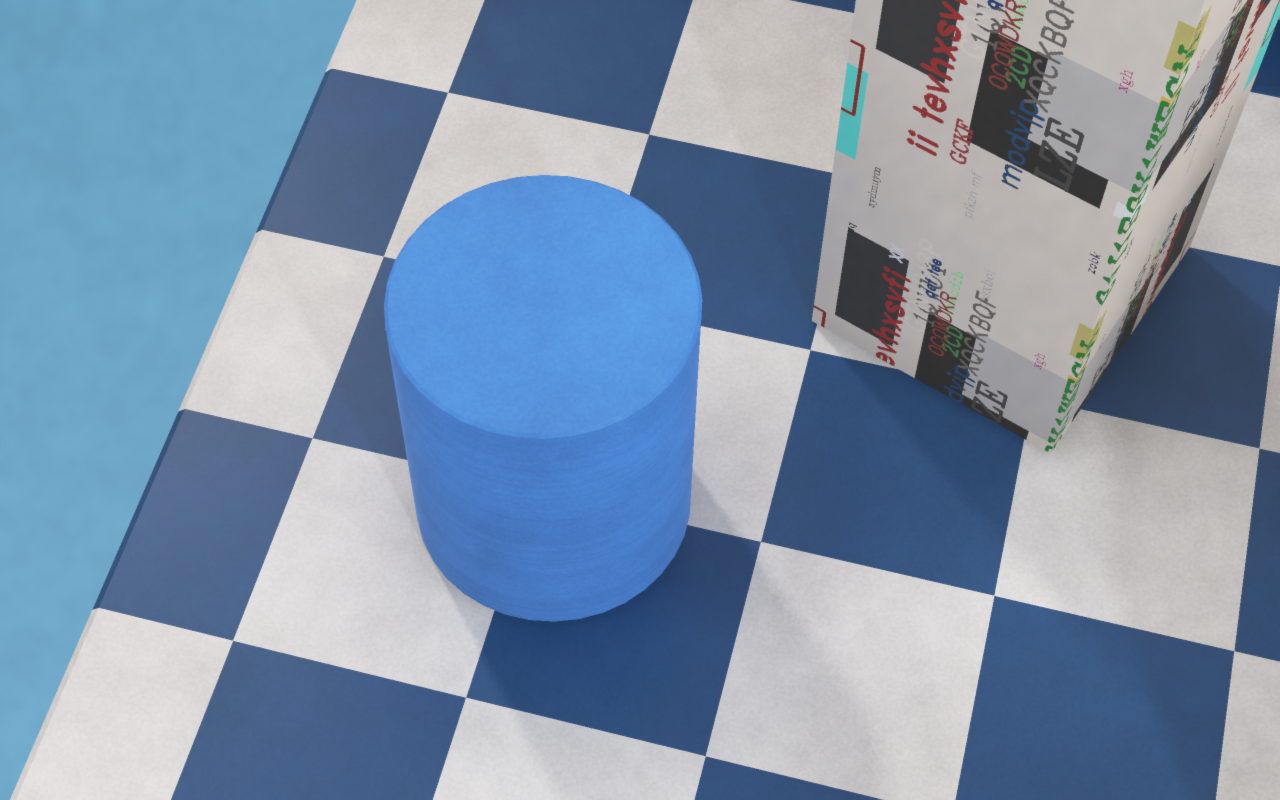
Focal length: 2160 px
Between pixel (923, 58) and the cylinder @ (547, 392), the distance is 98 millimetres.
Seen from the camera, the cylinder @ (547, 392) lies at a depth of 410 millimetres.
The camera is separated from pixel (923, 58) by 419 millimetres.
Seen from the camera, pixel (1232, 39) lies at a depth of 415 millimetres.
